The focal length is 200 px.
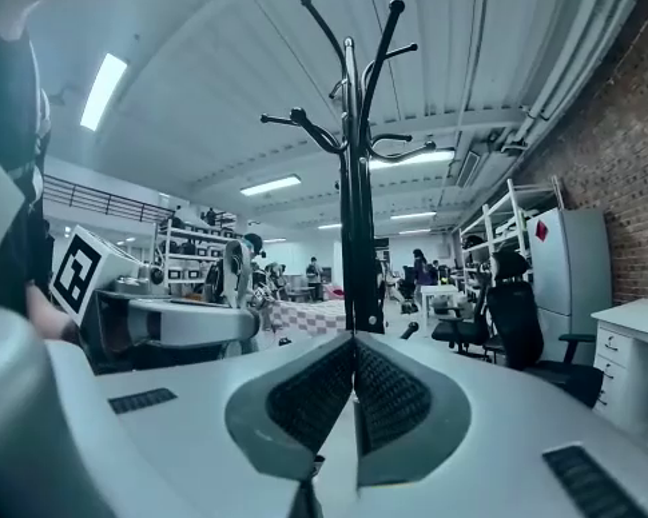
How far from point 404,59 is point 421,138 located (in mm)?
1258

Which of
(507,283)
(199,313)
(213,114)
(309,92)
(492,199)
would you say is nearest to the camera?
(199,313)

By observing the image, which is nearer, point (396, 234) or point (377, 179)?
point (377, 179)

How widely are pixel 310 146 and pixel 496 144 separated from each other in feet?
8.46

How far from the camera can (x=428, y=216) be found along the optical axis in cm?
387.4

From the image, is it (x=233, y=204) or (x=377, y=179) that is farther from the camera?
(x=233, y=204)

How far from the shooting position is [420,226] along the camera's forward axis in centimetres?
398.9

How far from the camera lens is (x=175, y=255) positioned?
3.14m

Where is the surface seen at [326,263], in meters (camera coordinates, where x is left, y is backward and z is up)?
(-0.055, -4.412, -0.105)

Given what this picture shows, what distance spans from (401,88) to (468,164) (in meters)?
1.67

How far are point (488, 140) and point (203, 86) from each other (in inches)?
141.49

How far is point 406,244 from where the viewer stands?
4.35 meters

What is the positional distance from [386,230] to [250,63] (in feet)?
12.44

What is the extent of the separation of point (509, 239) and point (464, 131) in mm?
1538

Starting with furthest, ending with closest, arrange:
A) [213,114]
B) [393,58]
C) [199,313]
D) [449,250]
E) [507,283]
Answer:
[449,250], [213,114], [393,58], [507,283], [199,313]

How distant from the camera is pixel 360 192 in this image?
0.29 m

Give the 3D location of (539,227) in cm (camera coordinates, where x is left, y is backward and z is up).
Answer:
(-183.1, -114.4, 22.0)

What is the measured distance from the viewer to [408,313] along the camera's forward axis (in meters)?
4.40

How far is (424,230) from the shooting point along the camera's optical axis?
4.01 m

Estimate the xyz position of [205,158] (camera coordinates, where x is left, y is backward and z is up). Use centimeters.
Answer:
(198.3, -286.7, 156.9)

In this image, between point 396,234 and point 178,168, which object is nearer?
point 178,168

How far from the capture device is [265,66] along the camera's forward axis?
1.32m

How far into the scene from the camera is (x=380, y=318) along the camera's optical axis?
11.28 inches
